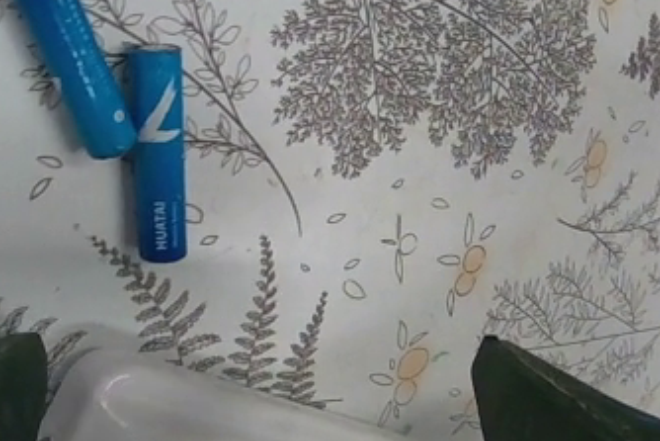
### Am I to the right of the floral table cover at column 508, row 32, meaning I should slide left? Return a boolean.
False

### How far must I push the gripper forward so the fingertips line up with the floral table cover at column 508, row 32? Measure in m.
0.101m

